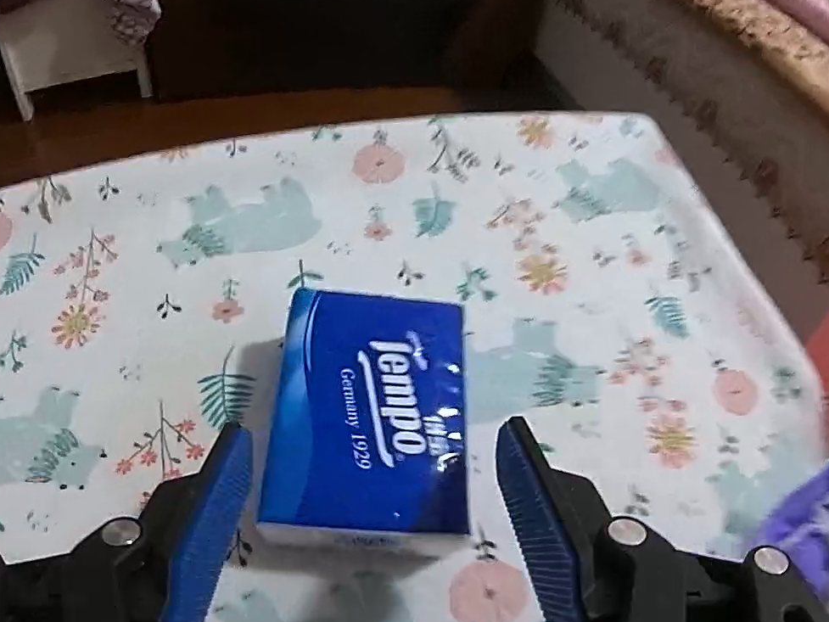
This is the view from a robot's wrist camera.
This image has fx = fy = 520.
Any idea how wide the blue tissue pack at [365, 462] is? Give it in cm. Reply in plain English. Width-wise, the blue tissue pack at [365, 462] comes in at 5.0 cm.
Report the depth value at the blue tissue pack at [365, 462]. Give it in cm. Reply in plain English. The estimated depth of the blue tissue pack at [365, 462] from the camera is 12.4 cm.
